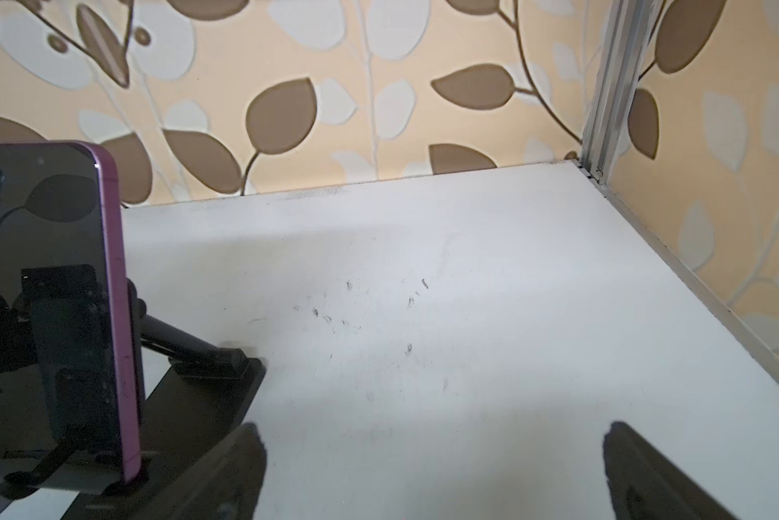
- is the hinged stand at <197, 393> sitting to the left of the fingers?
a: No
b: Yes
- b
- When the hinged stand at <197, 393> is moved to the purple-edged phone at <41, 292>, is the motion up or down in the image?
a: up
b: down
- a
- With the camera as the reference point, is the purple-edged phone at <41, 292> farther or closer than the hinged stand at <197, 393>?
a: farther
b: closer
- b
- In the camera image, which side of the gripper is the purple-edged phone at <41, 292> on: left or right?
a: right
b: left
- b
